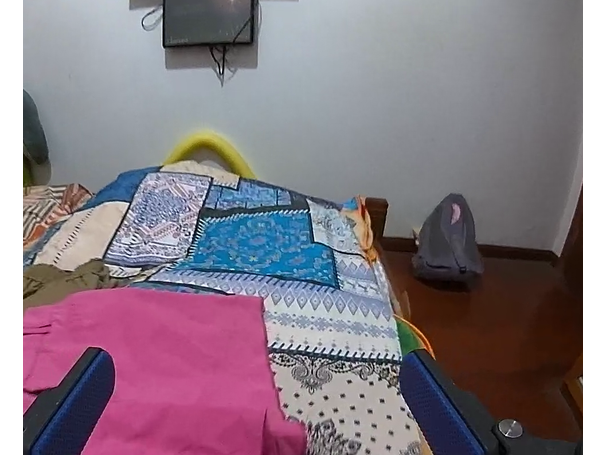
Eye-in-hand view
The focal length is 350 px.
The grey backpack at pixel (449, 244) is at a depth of 149.9 centimeters.
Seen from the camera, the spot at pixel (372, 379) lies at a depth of 38.8 centimeters.
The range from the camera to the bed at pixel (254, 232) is 64.6 centimeters.
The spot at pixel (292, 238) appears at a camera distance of 62.3 centimeters.
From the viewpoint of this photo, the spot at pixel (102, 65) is 137.2 centimeters away.
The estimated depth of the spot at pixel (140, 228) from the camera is 67.3 centimeters.
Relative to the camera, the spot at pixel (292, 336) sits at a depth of 42.5 centimeters.
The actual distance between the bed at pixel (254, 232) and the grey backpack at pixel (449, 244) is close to 114.0 centimeters.
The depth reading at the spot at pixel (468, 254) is 147.2 centimeters.
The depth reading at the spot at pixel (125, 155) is 156.8 centimeters.
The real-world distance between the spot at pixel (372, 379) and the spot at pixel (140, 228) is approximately 53.8 centimeters.
